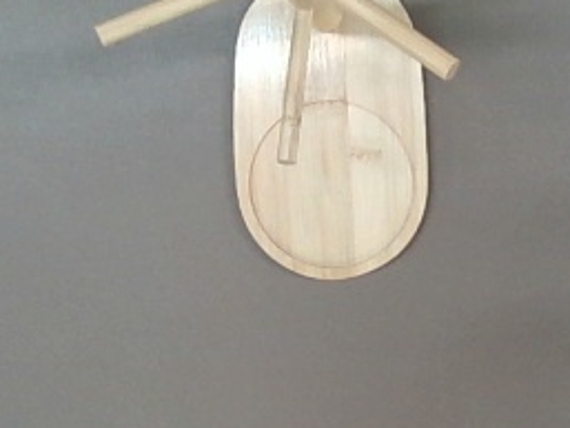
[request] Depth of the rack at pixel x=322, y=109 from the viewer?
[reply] ~61.2 cm
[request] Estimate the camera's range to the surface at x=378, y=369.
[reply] ~64.0 cm
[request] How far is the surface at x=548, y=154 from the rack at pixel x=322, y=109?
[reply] ~16.6 cm
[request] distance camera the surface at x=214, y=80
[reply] ~62.9 cm
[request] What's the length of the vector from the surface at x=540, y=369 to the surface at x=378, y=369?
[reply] ~12.1 cm
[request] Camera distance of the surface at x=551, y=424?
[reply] ~63.0 cm
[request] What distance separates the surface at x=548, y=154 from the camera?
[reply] ~60.7 cm
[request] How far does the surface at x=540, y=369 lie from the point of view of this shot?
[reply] ~62.5 cm
